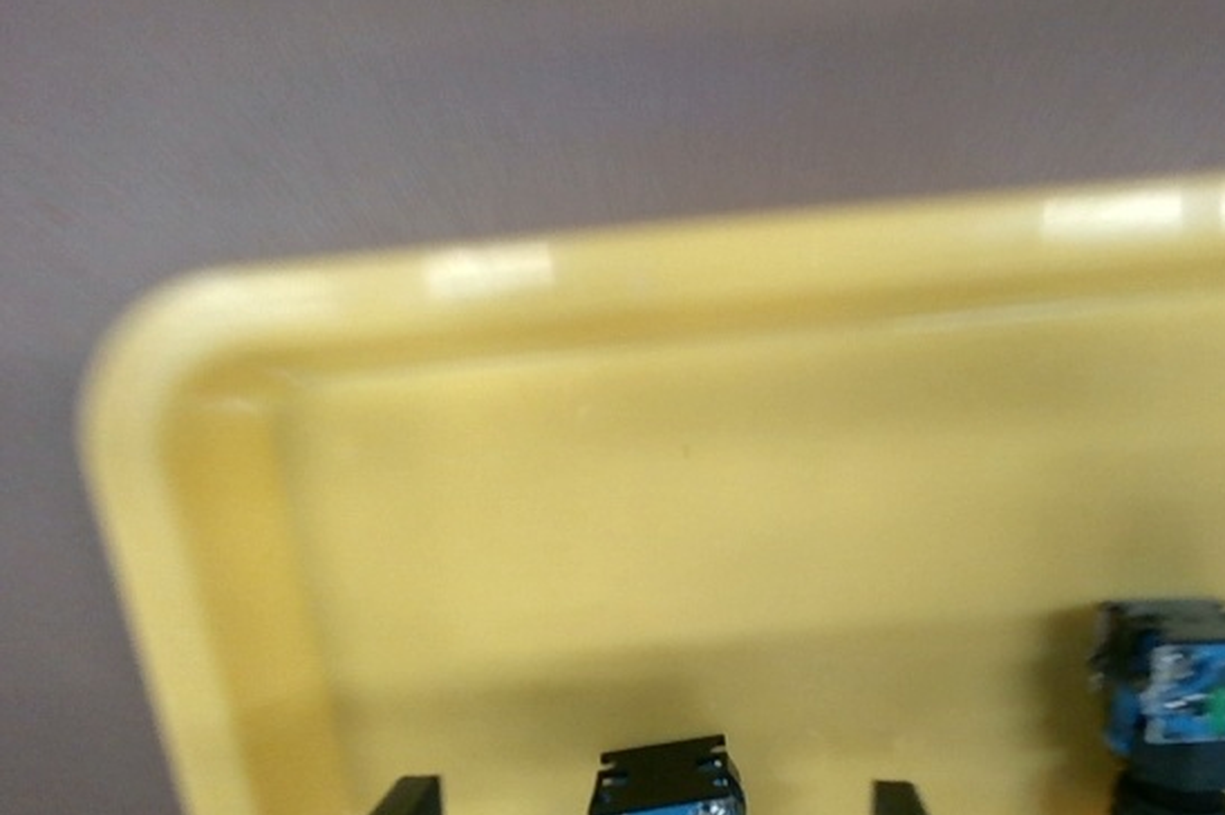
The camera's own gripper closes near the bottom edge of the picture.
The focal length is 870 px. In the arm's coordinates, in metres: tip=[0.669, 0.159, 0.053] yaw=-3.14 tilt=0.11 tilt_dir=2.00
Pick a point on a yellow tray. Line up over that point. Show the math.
Yellow tray: at (484, 516)
Spot straight below the gripper: (666, 681)
Offset right in the picture ≈ -0.043 m
Offset up in the picture ≈ 0.045 m
Picture right, in the arm's axes = (cos(yaw), sin(yaw)) = (cos(-3.14), sin(-3.14)) = (-1.000, -0.002)
Picture up, in the arm's axes = (-sin(yaw), cos(yaw)) = (0.002, -1.000)
Move = offset right * picture right + offset up * picture up = -0.043 * (-1.000, -0.002) + 0.045 * (0.002, -1.000) = (0.043, -0.045) m
Goal = tip + move = (0.669, 0.159) + (0.043, -0.045) = (0.712, 0.114) m
Distance to move = sqrt(0.043^2 + (-0.045)^2) = 0.062 m
Lined up to begin with (within 0.02 m)? 0.062 >= 0.02, so no
